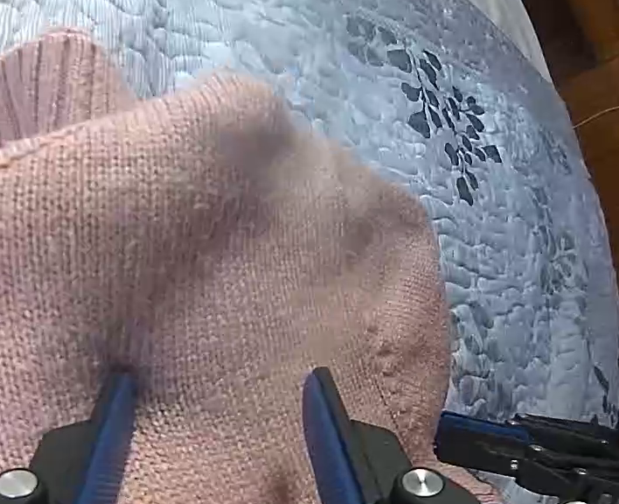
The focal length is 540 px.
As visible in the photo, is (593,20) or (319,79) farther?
(593,20)

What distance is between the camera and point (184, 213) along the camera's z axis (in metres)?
0.114

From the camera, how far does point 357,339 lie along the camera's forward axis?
177 mm

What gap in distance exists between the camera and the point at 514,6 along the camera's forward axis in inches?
36.38

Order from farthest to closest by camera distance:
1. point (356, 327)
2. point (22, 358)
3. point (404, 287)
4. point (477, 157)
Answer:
point (477, 157) > point (404, 287) > point (356, 327) > point (22, 358)

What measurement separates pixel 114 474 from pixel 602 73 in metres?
2.038

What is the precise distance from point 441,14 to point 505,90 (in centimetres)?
12.4

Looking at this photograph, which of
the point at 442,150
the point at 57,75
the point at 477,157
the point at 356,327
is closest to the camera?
the point at 57,75

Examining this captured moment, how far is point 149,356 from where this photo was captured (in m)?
0.109

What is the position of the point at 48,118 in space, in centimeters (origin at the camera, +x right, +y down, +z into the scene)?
(-7.4, -3.9, 13.7)

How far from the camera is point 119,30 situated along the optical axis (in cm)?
23.1

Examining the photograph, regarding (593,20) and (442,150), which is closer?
(442,150)

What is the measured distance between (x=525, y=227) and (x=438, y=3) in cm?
27.5

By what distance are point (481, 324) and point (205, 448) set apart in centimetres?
29.5

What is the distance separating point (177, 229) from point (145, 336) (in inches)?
0.95

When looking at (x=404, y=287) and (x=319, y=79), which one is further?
(x=319, y=79)

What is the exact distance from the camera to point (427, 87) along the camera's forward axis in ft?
1.508

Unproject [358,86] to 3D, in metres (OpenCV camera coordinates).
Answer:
(0.037, -0.118, 0.373)

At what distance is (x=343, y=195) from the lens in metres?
0.190

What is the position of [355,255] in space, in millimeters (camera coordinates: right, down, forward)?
(16, 1, 190)

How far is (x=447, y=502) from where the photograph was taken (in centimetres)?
7.6

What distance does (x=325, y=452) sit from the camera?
0.332ft

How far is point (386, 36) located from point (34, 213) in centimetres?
41.0
